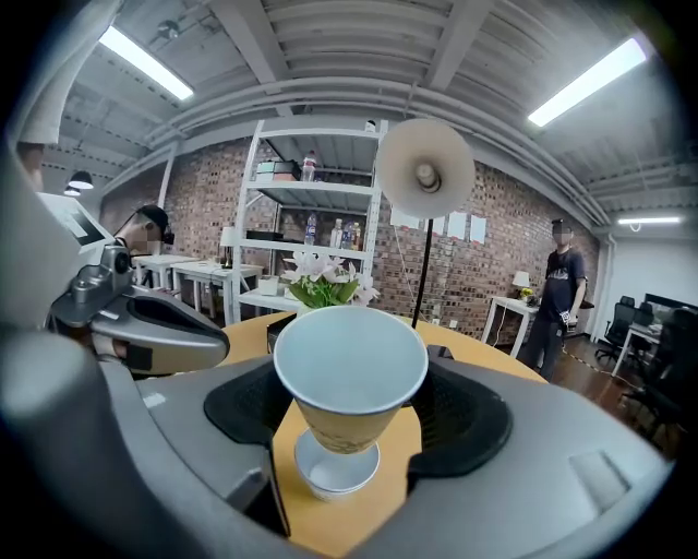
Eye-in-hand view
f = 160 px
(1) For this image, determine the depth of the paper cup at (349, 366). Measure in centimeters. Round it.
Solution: roughly 10 cm
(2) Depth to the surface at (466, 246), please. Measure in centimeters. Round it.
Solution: roughly 155 cm
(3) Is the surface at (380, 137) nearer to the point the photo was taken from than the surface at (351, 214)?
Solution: yes
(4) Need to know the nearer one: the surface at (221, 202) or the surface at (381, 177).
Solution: the surface at (381, 177)
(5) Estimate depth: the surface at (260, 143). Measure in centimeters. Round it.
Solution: roughly 147 cm
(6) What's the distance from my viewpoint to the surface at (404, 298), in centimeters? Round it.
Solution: roughly 165 cm
